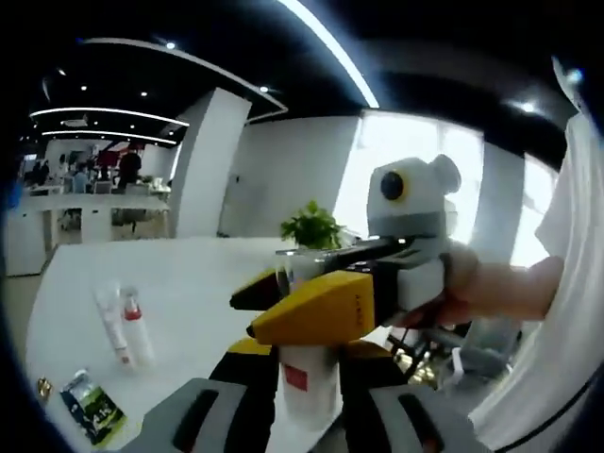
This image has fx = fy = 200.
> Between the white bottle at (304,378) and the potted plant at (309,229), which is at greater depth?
the potted plant
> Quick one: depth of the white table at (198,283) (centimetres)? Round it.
64 centimetres
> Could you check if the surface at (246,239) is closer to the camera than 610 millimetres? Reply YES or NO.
NO
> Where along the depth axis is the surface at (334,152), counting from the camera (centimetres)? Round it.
249 centimetres
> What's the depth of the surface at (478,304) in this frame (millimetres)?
130 millimetres
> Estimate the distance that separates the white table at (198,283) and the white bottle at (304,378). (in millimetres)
688 millimetres
